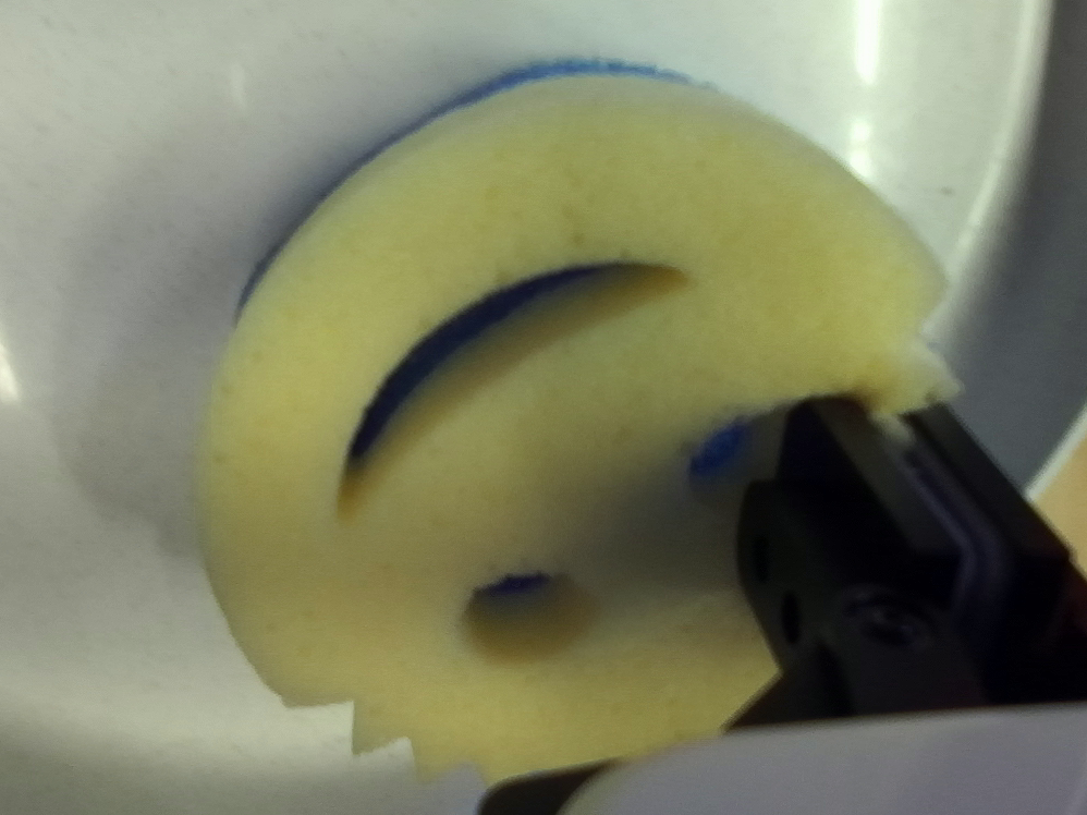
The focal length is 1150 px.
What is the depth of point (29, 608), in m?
0.20
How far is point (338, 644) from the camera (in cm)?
16.5
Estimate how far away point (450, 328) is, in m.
0.15
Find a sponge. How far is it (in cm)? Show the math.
Location: (528, 493)
Opposite edges: (355, 733), (747, 106)
Span in the image = sqrt((747 - 355)^2 + (733 - 106)^2) = 739 px
Actual span ≈ 10.1 cm
Depth = focal length * actual span / span in the image = 1150 * 10.1 / 739 = 15.7 cm
